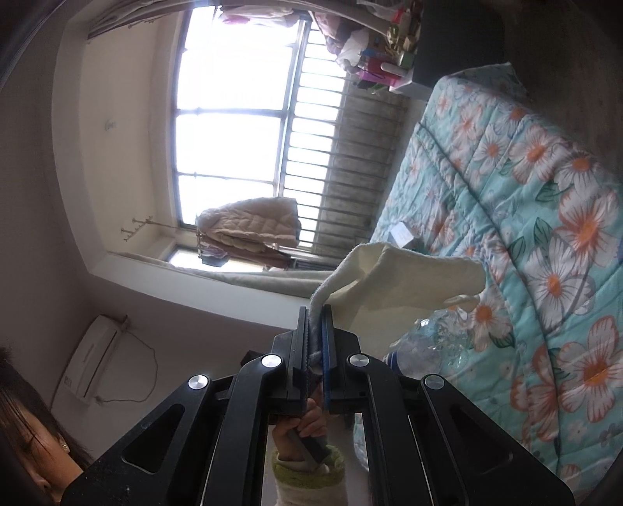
In this picture, how far from the camera is the spot at pixel 496,285 in mm? roughly 174 millimetres
In this picture, how far from the camera is the spot at pixel 291,436 in mm? roughly 286 millimetres
In this picture, how far from the camera is the spot at pixel 333,158 in mm? roughly 2164 millimetres
In this picture, how far from the camera is the spot at pixel 497,230 in mm? roughly 189 millimetres
In this picture, how far from the camera is the spot at pixel 241,181 in mm? roughly 2471 millimetres
In this picture, how far from the camera is the spot at pixel 413,210 in mm? roughly 388 millimetres
Guess how far the spot at pixel 285,198 is from the lens. In mm, please. roughly 2159 millimetres
How far does the spot at pixel 413,210 sit from the spot at pixel 291,436 in mm? roughly 422 millimetres
